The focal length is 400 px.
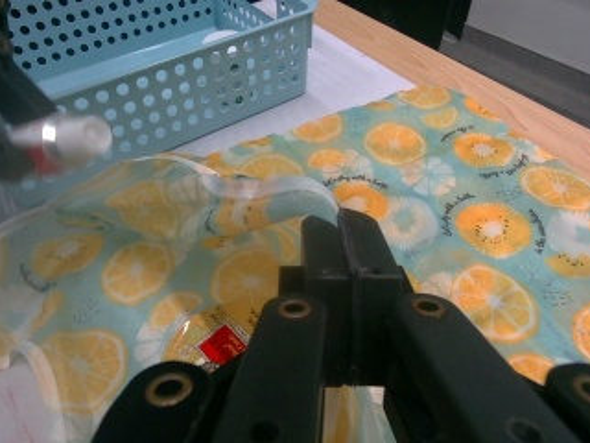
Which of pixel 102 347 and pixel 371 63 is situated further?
pixel 371 63

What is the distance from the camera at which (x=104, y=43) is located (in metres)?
0.444

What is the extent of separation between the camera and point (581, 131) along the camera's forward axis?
37.0 cm

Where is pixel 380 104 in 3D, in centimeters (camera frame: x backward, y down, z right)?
(-36.4, -10.7, 7.8)

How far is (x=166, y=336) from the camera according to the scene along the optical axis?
0.238 m

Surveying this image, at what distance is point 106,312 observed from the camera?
250 mm

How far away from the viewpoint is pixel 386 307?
8.0 centimetres

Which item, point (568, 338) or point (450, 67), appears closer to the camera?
point (568, 338)

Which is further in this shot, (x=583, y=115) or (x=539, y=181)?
(x=583, y=115)

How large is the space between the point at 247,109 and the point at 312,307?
0.318 metres

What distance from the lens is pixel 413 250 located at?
0.267 m

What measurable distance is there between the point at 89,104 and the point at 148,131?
0.164 feet

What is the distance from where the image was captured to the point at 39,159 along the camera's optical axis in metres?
0.174

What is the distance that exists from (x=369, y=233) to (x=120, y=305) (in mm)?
205

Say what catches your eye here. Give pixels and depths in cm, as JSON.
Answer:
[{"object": "packet", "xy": [216, 344], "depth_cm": 20.9}, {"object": "patterned bag", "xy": [502, 185], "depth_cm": 29.5}]

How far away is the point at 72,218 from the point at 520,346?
11.37 inches

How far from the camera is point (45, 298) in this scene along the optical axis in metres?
0.260

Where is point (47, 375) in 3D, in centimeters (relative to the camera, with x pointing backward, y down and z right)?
(-21.7, 8.3, -13.4)
